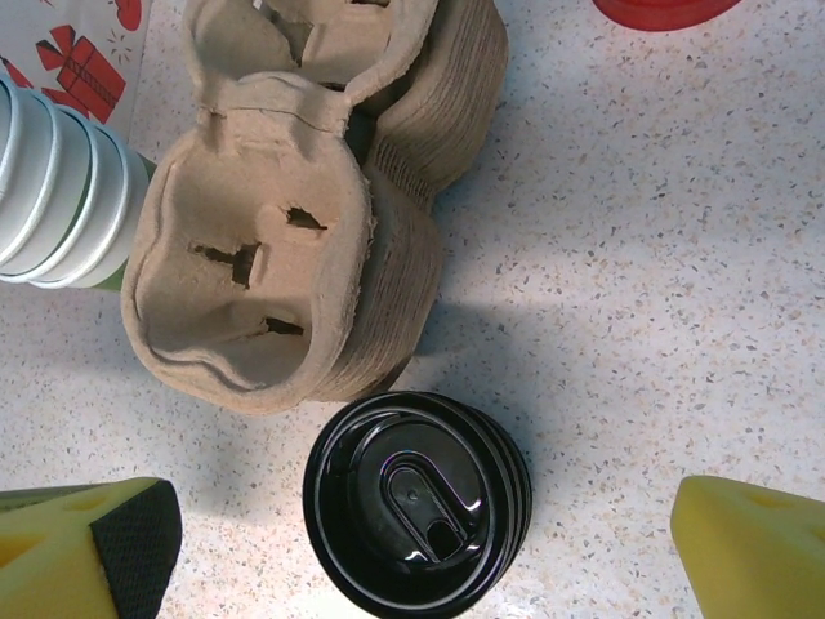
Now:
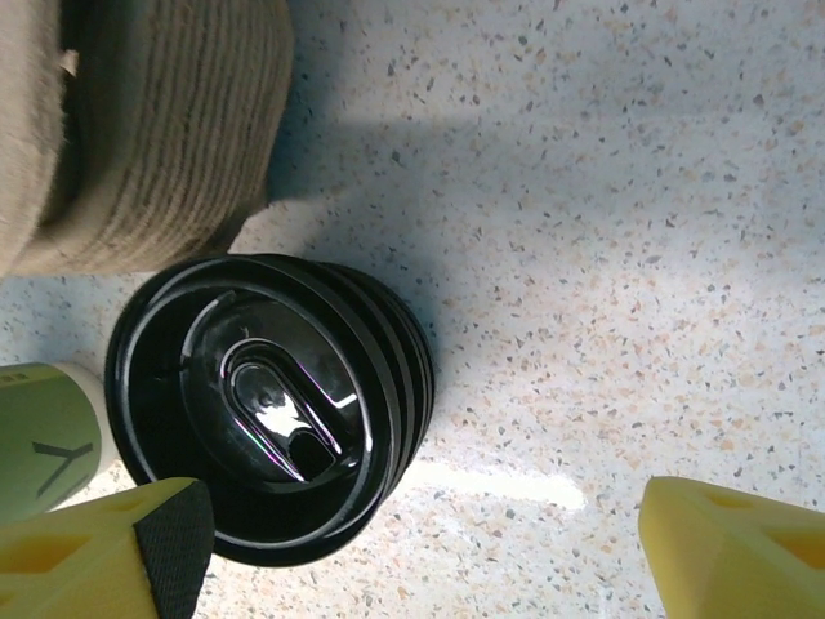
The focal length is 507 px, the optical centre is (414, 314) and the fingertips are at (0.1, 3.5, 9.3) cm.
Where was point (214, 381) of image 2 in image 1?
[373, 481]
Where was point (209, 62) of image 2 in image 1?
[403, 277]
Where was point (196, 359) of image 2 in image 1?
[362, 464]
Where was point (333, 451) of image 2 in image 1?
[461, 537]
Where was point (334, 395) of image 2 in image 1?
[462, 495]
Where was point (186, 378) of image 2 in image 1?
[352, 478]
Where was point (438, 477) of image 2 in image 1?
[533, 583]
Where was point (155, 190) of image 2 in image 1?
[368, 350]
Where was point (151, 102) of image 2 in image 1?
[377, 302]
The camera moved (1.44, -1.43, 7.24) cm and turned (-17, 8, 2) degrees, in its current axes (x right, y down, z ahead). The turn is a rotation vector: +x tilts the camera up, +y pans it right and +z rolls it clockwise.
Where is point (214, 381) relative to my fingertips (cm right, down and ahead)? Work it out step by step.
Same point in image 1: (373, 481)
Lens distortion: small
With the camera's turn undone = (373, 481) rotated by (17, -8, -2) degrees = (307, 329)
Disparity in x = 307 - 214 = 93 px
Pixels from centre = 307 - 414 = -107 px
Depth = (focal length · move right - pixels from centre · move ahead) / disparity = (507 · 1.44 - (-107) · 7.24) / 93 = (730.08 - (-774.68)) / 93 = 1504.76 / 93 = 16.2 cm
Right of the camera = (x - centre x) · depth / focal length = (214 - 414) · 16.2 / 507 = -6.4 cm
Down from the camera = (y - centre y) · depth / focal length = (381 - 314) · 16.2 / 507 = 2.1 cm
Offset = (right, down, depth) - fingertips = (-6.4, 2.1, 16.2) - (0.1, 3.5, 9.3) = (-6.5, -1.4, 6.9) cm
Between the fingers? no
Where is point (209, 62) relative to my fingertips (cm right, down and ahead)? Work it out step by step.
Same point in image 1: (403, 277)
Lens distortion: small
With the camera's turn undone = (403, 277) rotated by (17, -8, -2) degrees = (323, 118)
Disparity in x = 323 - 209 = 114 px
Pixels from centre = 323 - 414 = -91 px
Depth = (focal length · move right - pixels from centre · move ahead) / disparity = (507 · 1.44 - (-91) · 7.24) / 114 = (730.08 - (-658.84)) / 114 = 1388.92 / 114 = 12.2 cm
Right of the camera = (x - centre x) · depth / focal length = (209 - 414) · 12.2 / 507 = -4.9 cm
Down from the camera = (y - centre y) · depth / focal length = (62 - 314) · 12.2 / 507 = -6.1 cm
Offset = (right, down, depth) - fingertips = (-4.9, -6.1, 12.2) - (0.1, 3.5, 9.3) = (-5.0, -9.6, 2.9) cm
Between the fingers? no
